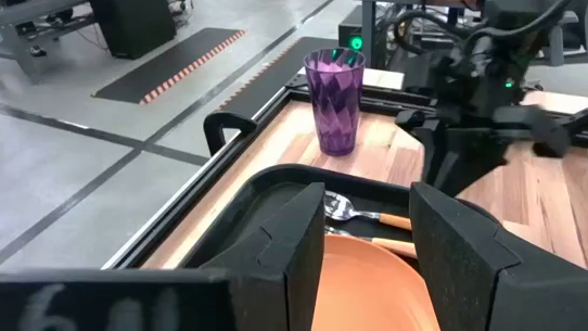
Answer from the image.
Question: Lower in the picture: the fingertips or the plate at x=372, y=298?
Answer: The plate at x=372, y=298 is lower in the picture.

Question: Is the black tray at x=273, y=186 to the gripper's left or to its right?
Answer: Left, I think.

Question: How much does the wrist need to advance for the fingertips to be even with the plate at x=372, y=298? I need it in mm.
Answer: About 196 mm along the axis.

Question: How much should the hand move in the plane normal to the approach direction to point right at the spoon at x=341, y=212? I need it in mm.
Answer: You'd move 9 mm left and 196 mm down.

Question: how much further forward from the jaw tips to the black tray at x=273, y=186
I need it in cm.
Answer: Roughly 37.3 cm.

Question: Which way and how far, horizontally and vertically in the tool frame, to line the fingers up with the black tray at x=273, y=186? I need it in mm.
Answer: You'd move 110 mm left and 190 mm down.

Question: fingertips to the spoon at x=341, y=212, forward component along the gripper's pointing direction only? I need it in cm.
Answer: I'd say 31.1 cm.

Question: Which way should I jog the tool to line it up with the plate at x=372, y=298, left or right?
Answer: Hmm, right.

